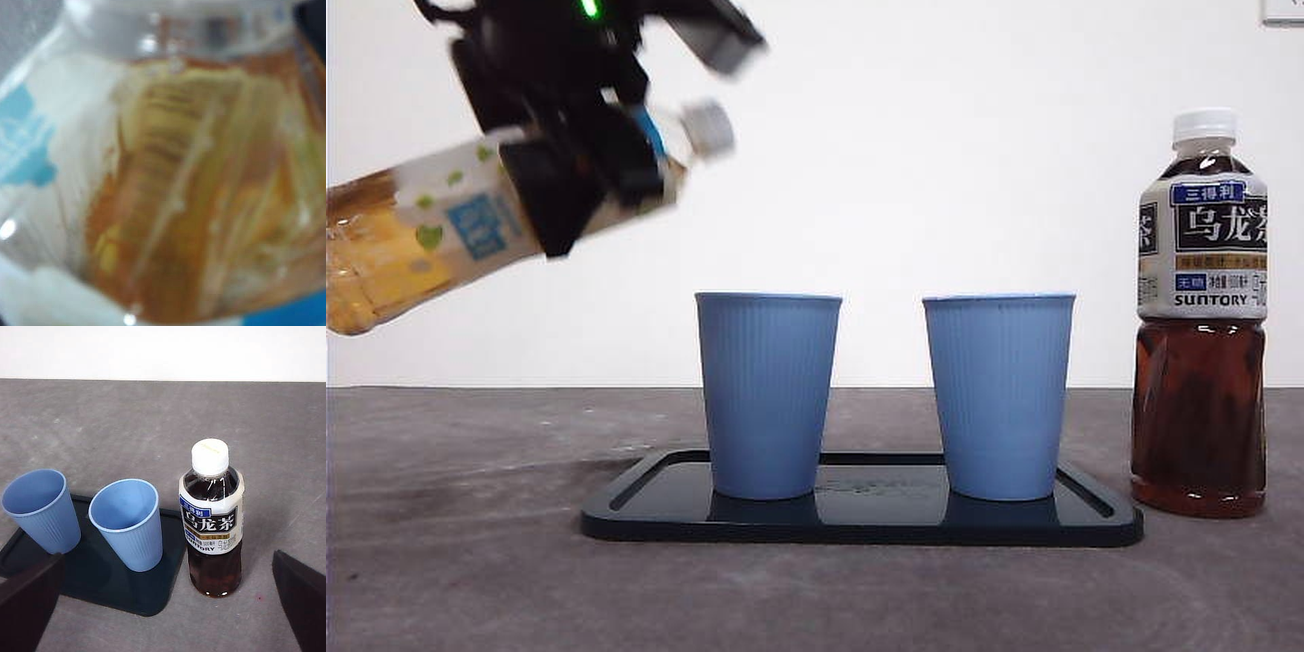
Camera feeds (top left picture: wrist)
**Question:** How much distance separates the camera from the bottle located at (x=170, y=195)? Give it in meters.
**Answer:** Approximately 0.166 meters.

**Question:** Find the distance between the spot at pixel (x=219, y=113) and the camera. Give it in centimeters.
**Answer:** 20.5 centimeters or so.

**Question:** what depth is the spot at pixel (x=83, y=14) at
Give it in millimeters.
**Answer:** Approximately 262 millimeters.

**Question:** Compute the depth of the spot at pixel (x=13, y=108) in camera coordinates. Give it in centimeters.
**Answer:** Roughly 24.0 centimeters.

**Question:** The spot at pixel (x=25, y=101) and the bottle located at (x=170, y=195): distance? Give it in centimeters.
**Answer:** Close to 12.3 centimeters.

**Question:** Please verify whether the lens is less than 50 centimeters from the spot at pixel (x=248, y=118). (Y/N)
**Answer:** Y

